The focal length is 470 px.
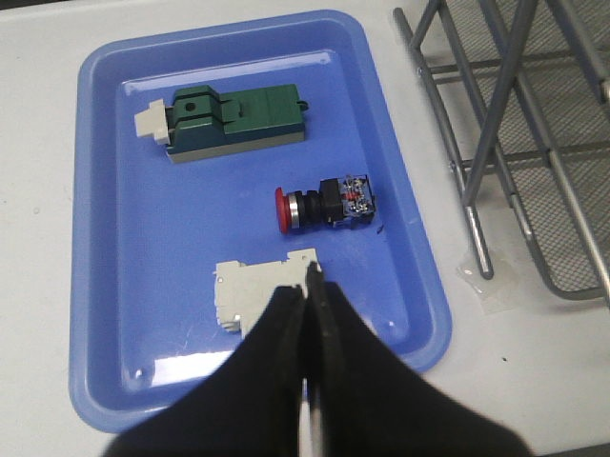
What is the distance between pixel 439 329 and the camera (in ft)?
1.05

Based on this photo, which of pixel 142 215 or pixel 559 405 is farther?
pixel 142 215

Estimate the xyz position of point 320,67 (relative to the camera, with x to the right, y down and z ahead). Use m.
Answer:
(0.014, -0.136, 0.453)

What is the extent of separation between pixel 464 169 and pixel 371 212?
0.297 feet

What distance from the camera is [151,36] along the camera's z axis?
43.4 cm

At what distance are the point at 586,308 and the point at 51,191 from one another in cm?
44.2

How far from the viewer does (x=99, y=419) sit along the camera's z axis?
30.7 centimetres

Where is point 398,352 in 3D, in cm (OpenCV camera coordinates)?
(6.5, 10.2, 32.8)

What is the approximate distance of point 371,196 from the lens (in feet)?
1.19

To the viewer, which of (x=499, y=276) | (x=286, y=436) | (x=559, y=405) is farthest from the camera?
(x=499, y=276)

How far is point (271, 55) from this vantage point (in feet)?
1.50

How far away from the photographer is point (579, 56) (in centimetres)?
22.5

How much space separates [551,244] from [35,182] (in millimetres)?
436

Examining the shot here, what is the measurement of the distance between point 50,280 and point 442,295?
0.30 m

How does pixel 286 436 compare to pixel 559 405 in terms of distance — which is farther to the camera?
pixel 559 405

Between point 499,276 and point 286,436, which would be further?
point 499,276

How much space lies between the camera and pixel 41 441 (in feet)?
1.08

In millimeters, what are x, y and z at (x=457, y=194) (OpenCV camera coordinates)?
(129, -11, 397)

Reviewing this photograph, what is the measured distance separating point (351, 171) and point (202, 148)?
129 mm

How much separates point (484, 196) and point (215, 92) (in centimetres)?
24.4

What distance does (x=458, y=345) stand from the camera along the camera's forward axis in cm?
34.3

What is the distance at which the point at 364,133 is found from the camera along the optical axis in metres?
0.41

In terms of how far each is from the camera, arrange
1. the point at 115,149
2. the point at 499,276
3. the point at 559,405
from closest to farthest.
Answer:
the point at 559,405 < the point at 499,276 < the point at 115,149
